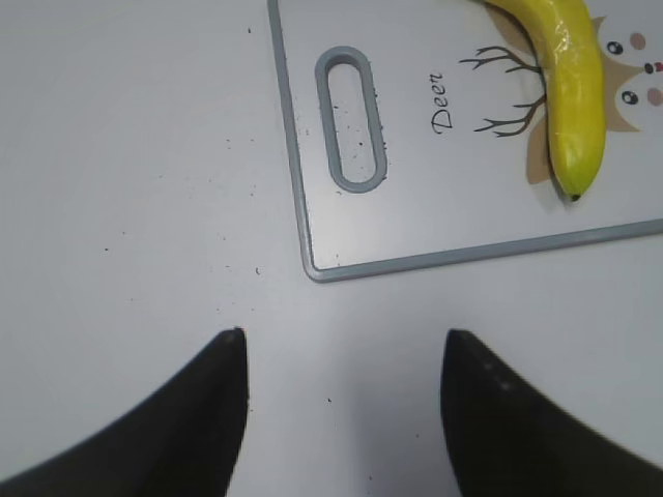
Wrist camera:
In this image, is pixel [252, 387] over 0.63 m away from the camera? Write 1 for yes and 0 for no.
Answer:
0
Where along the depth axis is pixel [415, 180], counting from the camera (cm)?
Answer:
35.8 cm
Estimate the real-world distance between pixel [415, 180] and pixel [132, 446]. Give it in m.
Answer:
0.306 m
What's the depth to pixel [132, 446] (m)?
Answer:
0.072 m
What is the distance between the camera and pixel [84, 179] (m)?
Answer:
0.378 m
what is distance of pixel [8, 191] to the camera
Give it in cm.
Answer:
38.0 cm
